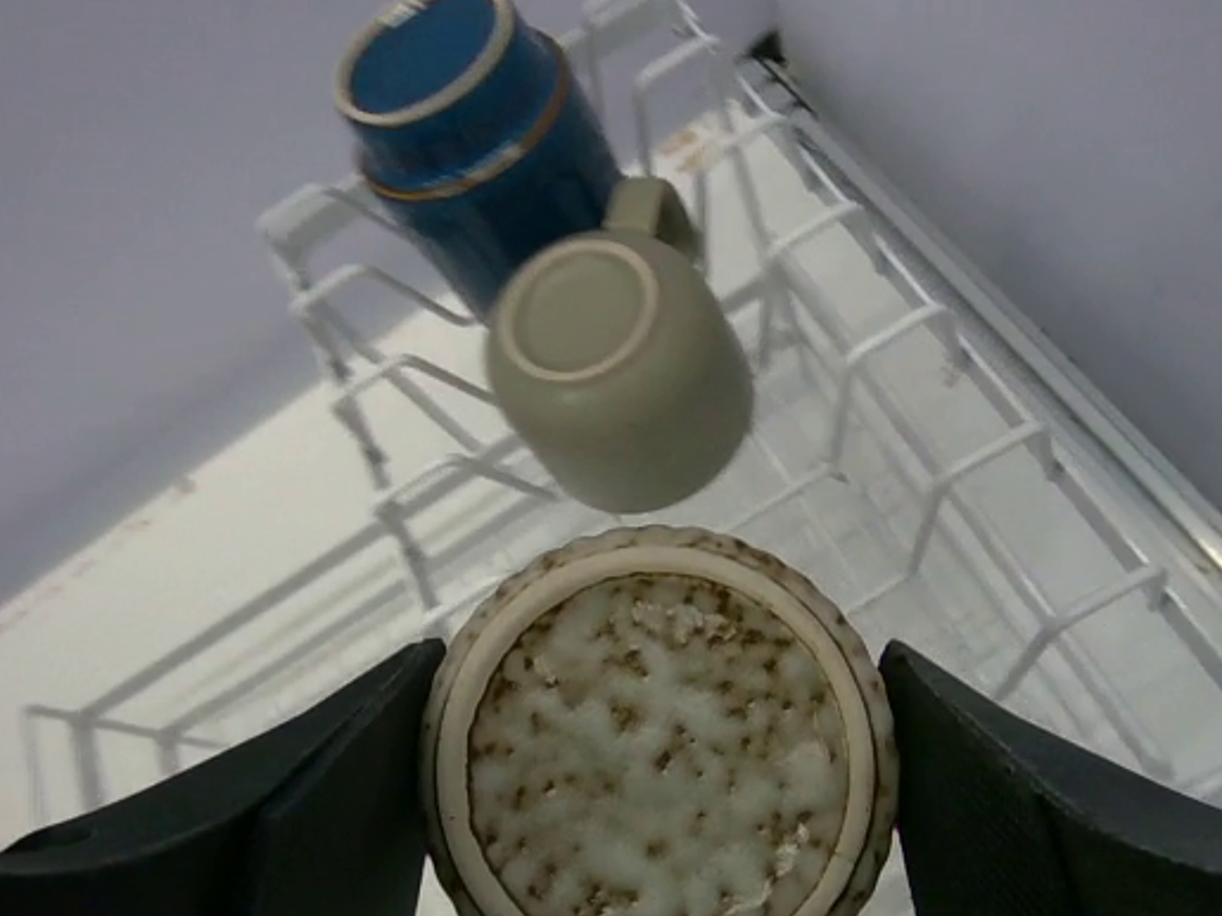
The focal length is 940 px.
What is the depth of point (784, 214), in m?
0.56
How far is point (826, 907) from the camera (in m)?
0.11
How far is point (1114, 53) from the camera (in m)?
0.35
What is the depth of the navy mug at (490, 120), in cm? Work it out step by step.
True size ~ 6.1 cm
Edges: (383, 202), (568, 61)
Size in the image = sqrt((568 - 383)**2 + (202 - 61)**2) = 233 px
Distance = focal length * true size / size in the image = 940 * 6.1 / 233 = 24.6 cm
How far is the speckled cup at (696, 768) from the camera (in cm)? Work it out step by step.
True size ~ 6.0 cm
Edges: (428, 813), (891, 736)
Size in the image = sqrt((891 - 428)**2 + (813 - 736)**2) = 469 px
Distance = focal length * true size / size in the image = 940 * 6.0 / 469 = 12.0 cm
